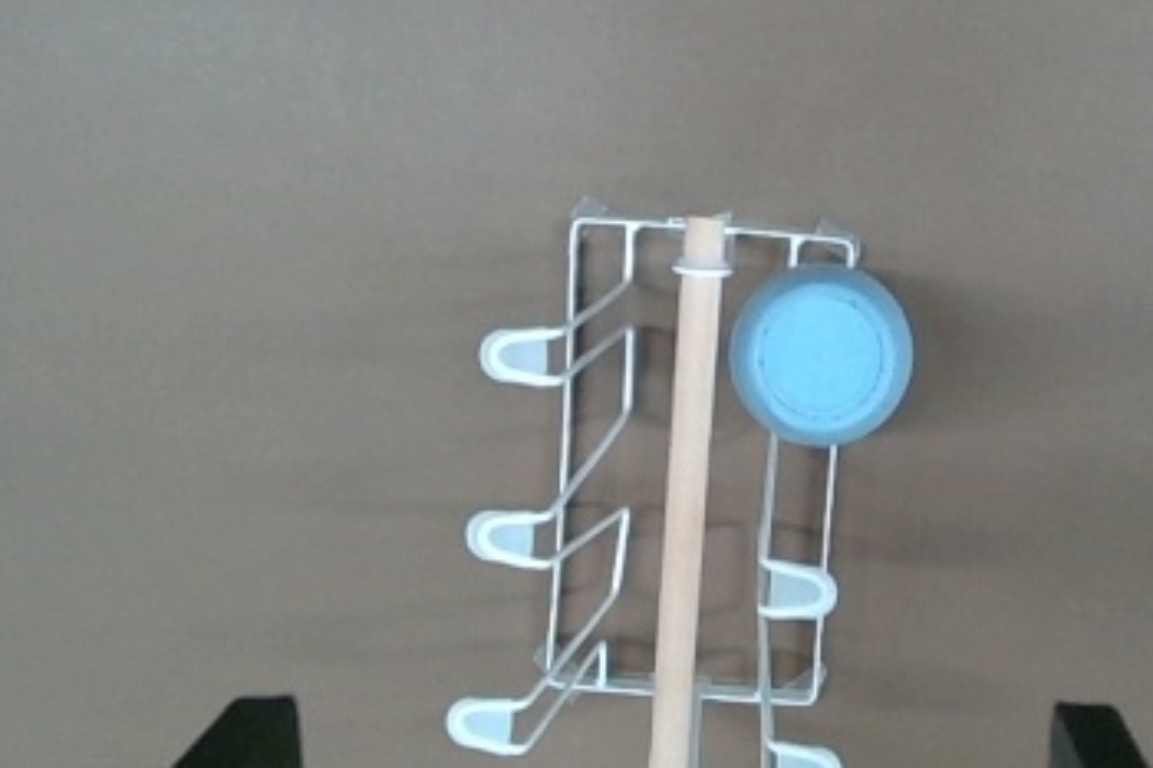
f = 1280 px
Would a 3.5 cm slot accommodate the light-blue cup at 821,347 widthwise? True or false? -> False.
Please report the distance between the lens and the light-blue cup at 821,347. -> That's 45.4 cm.
